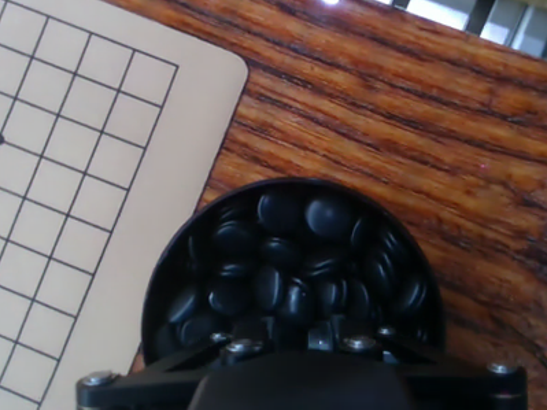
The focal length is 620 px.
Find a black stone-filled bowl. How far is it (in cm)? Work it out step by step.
Position in the image: (295, 252)
Endpoints: (152, 274), (427, 260)
Span in pixels = sqrt((427 - 152)**2 + (274 - 260)**2) = 275 px
True span ~ 11.7 cm
Depth = focal length * true span / span in pixels = 620 * 11.7 / 275 = 26.4 cm
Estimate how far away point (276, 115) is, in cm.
31.4
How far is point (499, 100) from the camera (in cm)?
31.1
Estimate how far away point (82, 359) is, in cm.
30.8
